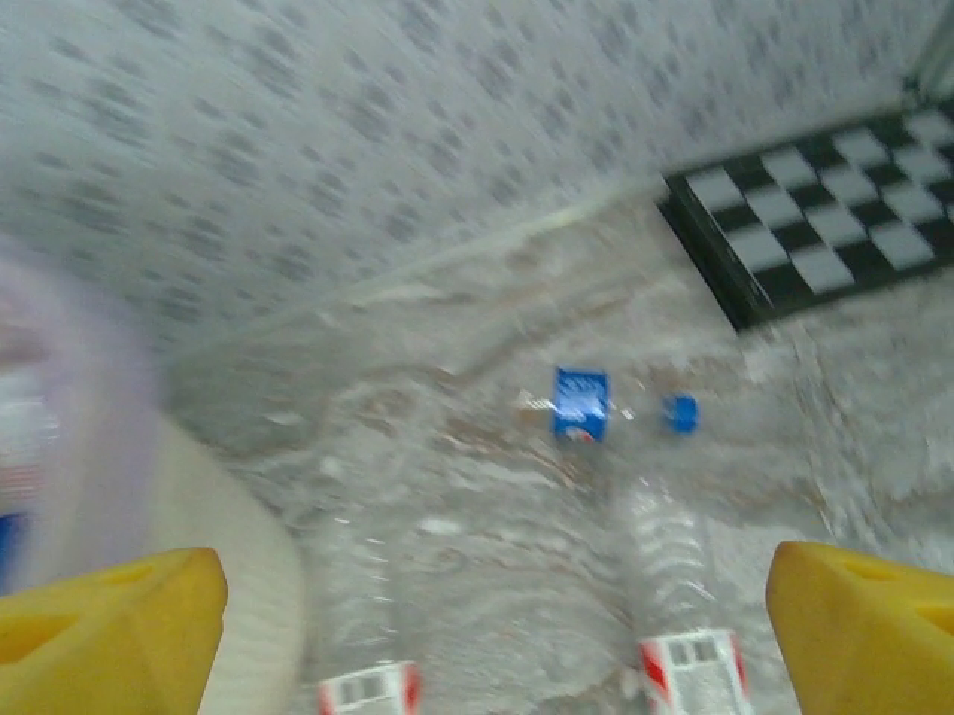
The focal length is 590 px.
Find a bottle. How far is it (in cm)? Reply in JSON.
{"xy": [365, 674], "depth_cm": 36.5}
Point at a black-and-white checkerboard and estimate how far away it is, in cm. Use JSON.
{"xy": [816, 219], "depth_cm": 54.4}
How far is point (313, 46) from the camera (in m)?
0.427
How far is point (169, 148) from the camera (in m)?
0.443
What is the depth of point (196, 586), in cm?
8.6
